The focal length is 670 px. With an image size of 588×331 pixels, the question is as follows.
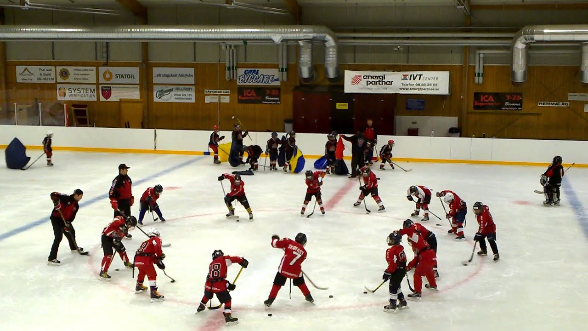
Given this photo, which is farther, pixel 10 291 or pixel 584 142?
pixel 584 142

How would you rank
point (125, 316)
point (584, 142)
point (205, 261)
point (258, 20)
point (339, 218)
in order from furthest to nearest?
1. point (258, 20)
2. point (584, 142)
3. point (339, 218)
4. point (205, 261)
5. point (125, 316)

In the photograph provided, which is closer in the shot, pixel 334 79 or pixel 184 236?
pixel 184 236

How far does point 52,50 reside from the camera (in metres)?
25.4

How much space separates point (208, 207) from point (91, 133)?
395 inches

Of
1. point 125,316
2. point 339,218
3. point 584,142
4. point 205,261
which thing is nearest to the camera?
point 125,316

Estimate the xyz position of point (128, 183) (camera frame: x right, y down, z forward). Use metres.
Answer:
(-2.65, 0.29, 10.73)

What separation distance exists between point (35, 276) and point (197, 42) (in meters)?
15.0

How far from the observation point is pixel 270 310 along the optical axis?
7.79 m

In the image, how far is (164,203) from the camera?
543 inches

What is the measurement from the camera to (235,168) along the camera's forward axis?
18.5 m

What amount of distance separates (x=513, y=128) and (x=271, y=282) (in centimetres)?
1617

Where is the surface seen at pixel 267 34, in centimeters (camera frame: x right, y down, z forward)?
(-83, -406, 2072)

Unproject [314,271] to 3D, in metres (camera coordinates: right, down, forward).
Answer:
(0.29, 1.47, 9.31)

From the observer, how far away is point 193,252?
1022 centimetres

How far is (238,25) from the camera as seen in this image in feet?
69.1

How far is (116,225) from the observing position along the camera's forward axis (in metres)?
8.68

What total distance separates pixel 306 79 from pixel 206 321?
15.8 m

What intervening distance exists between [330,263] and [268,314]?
7.29ft

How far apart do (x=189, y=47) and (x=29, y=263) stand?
52.4ft

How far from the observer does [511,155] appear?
19719 mm

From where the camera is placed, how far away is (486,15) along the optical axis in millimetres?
22281

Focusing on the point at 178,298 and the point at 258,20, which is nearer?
the point at 178,298
